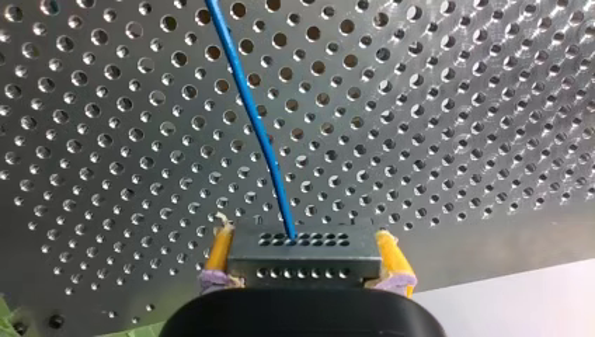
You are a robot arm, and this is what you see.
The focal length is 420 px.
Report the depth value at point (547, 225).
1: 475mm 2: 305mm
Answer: 2
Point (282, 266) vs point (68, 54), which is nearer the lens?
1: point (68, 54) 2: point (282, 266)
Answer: 2
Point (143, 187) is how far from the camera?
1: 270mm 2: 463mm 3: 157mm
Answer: 1
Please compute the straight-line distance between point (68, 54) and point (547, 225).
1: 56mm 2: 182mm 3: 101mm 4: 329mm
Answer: 4
